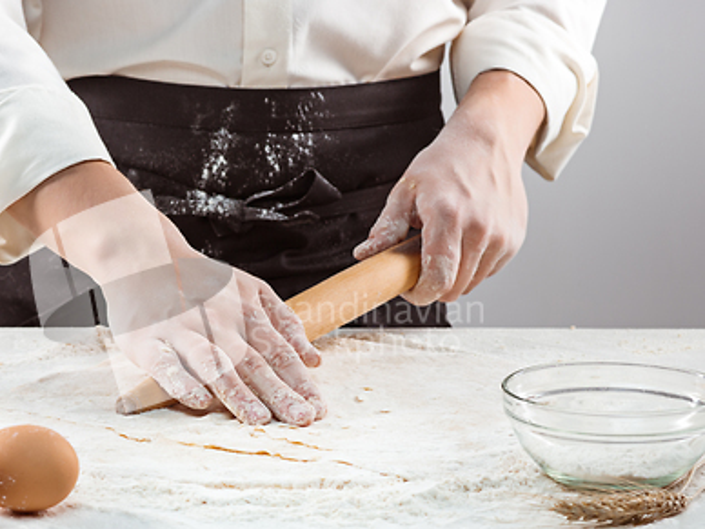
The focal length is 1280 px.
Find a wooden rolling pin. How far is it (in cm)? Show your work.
Pixel: (322, 306)
Edges: (119, 411), (420, 255)
Apparent size = √((420 − 119)² + (411 − 255)²) = 339 px
Real size ≈ 22.3 cm
Depth = focal length × real size ÷ apparent size = 1280 × 22.3 ÷ 339 = 84.2 cm
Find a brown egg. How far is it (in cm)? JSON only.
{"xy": [26, 468], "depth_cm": 63.4}
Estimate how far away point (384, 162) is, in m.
0.996
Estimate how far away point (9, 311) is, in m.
1.017
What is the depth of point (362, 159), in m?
0.983
